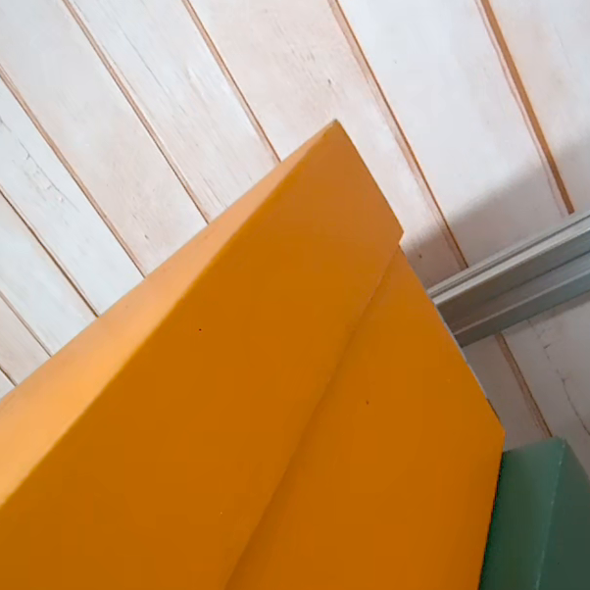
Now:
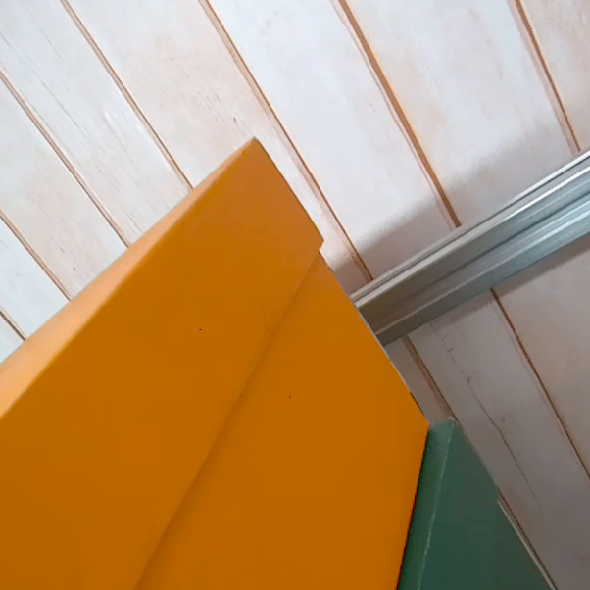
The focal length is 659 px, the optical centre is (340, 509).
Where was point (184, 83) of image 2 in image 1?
[277, 40]
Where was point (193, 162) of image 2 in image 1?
[280, 127]
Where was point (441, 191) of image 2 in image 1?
[555, 170]
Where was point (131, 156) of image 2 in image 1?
[215, 118]
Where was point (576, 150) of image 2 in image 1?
out of view
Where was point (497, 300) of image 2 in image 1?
out of view
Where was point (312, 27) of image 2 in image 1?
out of view
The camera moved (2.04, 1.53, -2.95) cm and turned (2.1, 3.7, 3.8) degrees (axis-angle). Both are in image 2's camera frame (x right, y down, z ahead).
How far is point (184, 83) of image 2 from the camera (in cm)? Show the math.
Match in image 1: (277, 40)
Lens distortion: small, but non-square pixels can throw off triangulation
Estimated depth ≈ 40.8 cm
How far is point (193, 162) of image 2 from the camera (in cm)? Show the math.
Match in image 1: (280, 127)
Lens distortion: small, but non-square pixels can throw off triangulation
Estimated depth ≈ 43.5 cm
